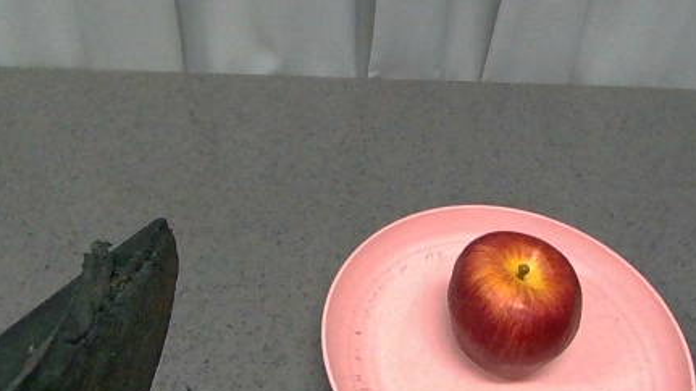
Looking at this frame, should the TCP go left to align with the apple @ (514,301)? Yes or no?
no
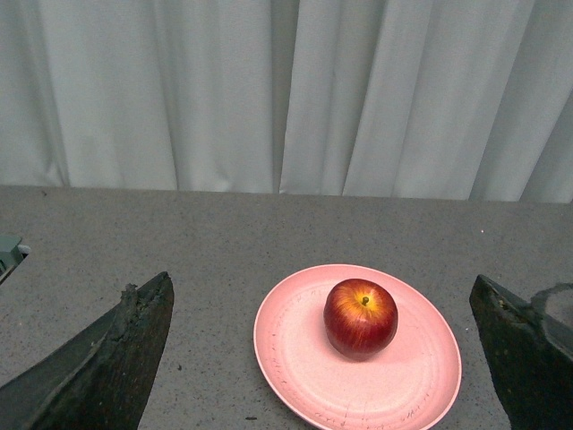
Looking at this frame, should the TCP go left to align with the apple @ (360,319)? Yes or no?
no
